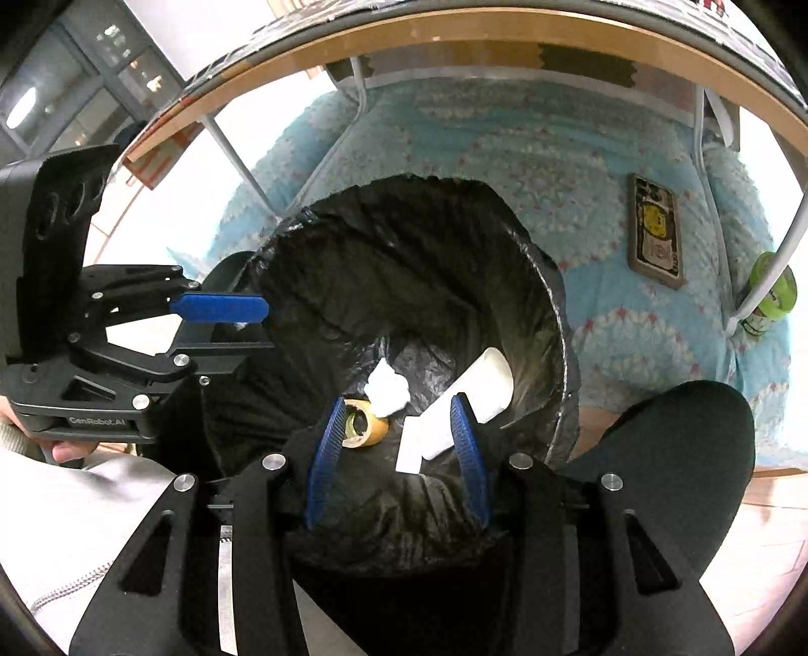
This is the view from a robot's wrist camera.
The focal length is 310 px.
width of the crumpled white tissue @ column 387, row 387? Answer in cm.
Best guess: 4.7 centimeters.

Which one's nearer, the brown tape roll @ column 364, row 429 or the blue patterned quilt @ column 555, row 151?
The brown tape roll is in front.

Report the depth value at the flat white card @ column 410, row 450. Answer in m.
Approximately 0.272 meters.

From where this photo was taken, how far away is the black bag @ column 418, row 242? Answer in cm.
The black bag @ column 418, row 242 sits about 19.8 centimeters away.

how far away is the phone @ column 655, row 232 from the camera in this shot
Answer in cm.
26.2 centimeters or so.

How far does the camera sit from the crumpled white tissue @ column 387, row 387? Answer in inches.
Depth: 11.6 inches.

